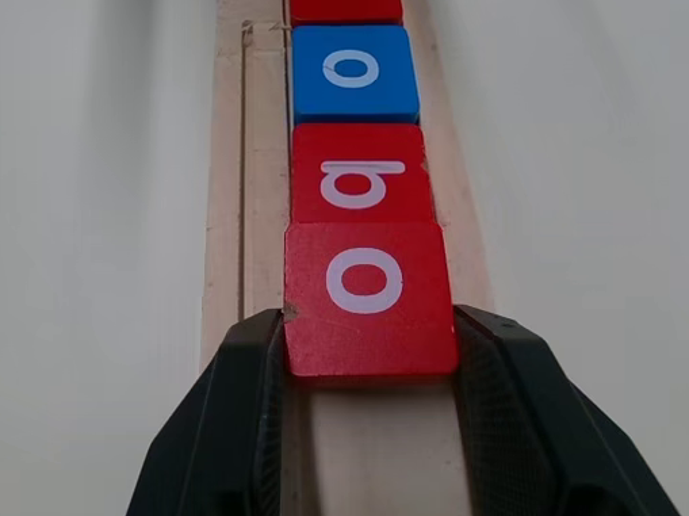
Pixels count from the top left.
nearer the camera? the spot at x=339, y=217 or the spot at x=450, y=7
Format: JSON
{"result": "spot at x=339, y=217"}
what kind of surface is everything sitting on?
A plain white surface
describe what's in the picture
Two black gripper fingers are around a red tile with a white letter o, at the near end of a row of red and blue lettered tiles in a pale wooden holder.
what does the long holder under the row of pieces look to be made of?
It looks like it's made of light-coloured wood.
